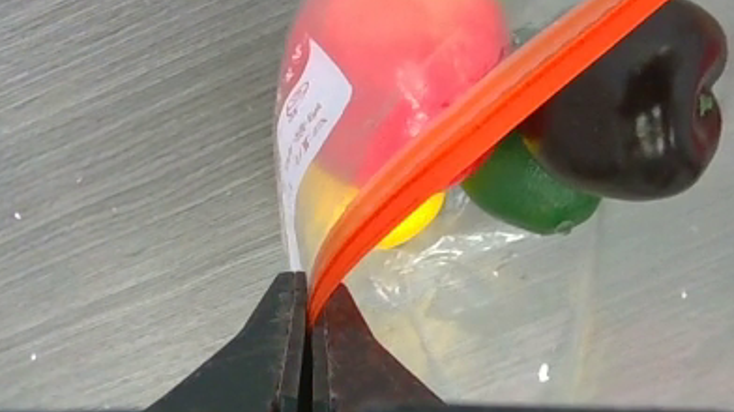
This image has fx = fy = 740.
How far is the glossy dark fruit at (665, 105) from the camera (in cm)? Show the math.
Actual size ~ 5.8 cm
Opposite edges: (569, 186), (725, 55)
Apparent size = sqrt((725 - 569)**2 + (186 - 55)**2) = 204 px
Depth = focal length * actual size / apparent size = 740 * 5.8 / 204 = 21.0 cm
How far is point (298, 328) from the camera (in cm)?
11.3
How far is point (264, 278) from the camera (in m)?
0.367
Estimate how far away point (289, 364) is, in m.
0.098
